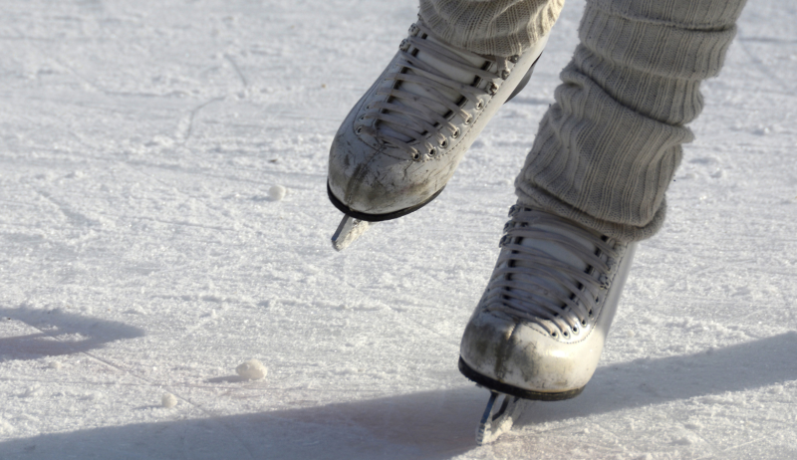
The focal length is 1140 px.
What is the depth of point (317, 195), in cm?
116.1
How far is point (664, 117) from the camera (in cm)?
79.7
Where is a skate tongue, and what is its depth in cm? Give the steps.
Pixel: (432, 93)
Edge pixels: (385, 133), (465, 52)
Span in the image = √((465 − 385)² + (133 − 52)²) = 114 px
Actual span ≈ 8.8 cm
Depth = focal length × actual span / span in the image = 1140 × 8.8 / 114 = 88.0 cm
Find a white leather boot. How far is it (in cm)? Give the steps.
Pixel: (417, 125)
Edge pixels: (334, 241), (543, 38)
Span in the image = √((543 − 334)² + (241 − 38)²) = 291 px
Actual span ≈ 22.3 cm
Depth = focal length × actual span / span in the image = 1140 × 22.3 / 291 = 87.4 cm
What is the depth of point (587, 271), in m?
0.823
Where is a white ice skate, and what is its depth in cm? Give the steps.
Pixel: (543, 313)
Edge pixels: (485, 442), (581, 227)
Span in the image = √((581 − 485)² + (442 − 227)²) = 235 px
Actual span ≈ 16.5 cm
Depth = focal length × actual span / span in the image = 1140 × 16.5 / 235 = 80.0 cm
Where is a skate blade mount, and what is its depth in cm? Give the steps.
Pixel: (498, 417)
Edge pixels: (476, 443), (516, 396)
Span in the image = √((516 − 476)² + (443 − 396)²) = 62 px
Actual span ≈ 4.3 cm
Depth = focal length × actual span / span in the image = 1140 × 4.3 / 62 = 79.1 cm
